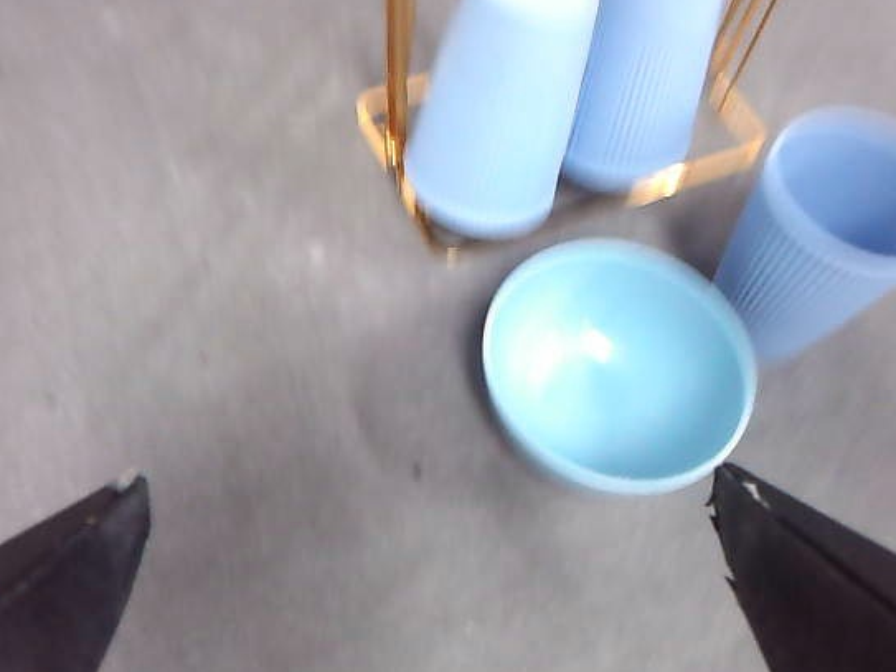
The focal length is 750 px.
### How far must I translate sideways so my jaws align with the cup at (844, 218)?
203 mm to the right

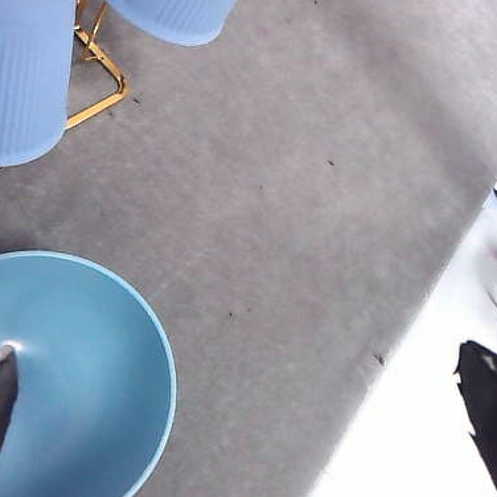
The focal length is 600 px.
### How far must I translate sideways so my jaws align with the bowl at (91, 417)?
74 mm to the left

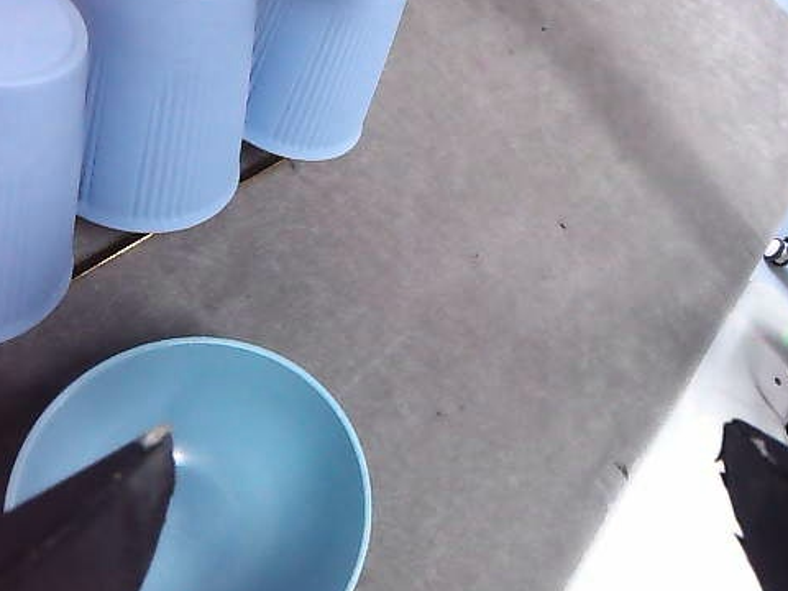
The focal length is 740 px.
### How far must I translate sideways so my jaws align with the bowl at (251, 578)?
77 mm to the left

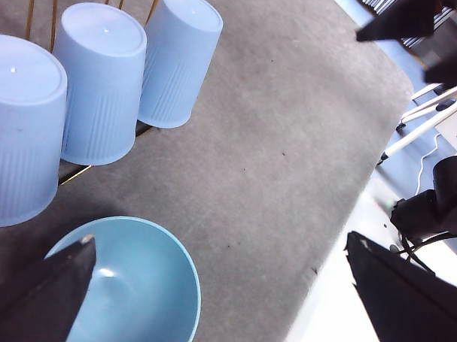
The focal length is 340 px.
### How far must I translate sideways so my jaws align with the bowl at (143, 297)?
68 mm to the left

